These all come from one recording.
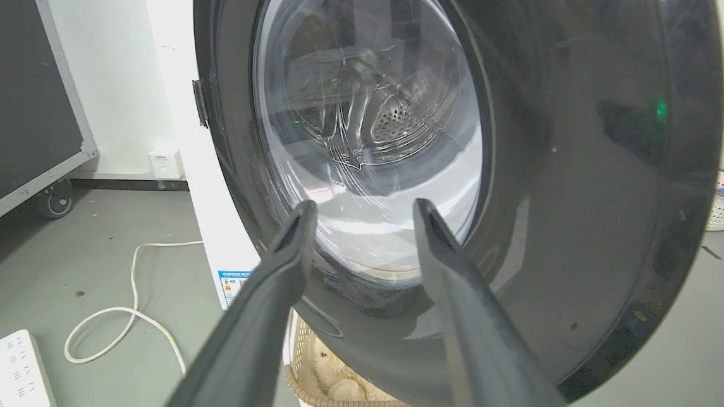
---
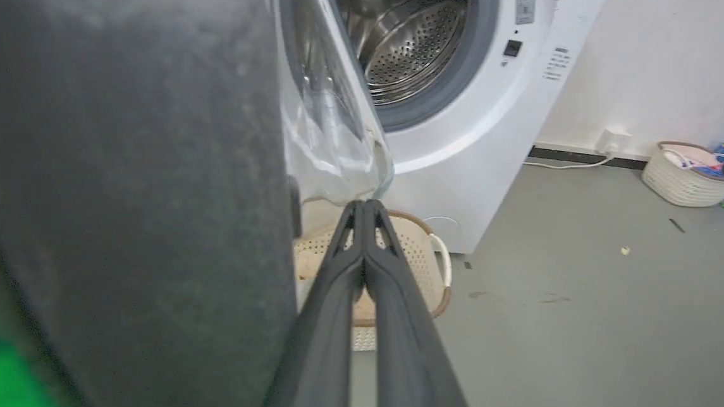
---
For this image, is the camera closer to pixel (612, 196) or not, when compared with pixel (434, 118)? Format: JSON {"value": false}
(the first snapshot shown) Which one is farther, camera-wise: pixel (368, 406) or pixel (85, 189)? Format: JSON {"value": "pixel (85, 189)"}
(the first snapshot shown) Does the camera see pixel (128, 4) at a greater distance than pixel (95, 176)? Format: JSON {"value": false}
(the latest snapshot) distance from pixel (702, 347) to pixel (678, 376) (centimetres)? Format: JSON {"value_cm": 14}
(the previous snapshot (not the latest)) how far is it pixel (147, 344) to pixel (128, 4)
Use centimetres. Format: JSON {"value_cm": 89}
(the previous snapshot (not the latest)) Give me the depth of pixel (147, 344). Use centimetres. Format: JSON {"value_cm": 63}
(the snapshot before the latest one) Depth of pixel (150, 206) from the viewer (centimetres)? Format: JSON {"value_cm": 105}
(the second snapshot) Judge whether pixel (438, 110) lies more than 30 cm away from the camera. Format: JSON {"value": true}
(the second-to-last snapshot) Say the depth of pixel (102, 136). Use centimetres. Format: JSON {"value_cm": 104}
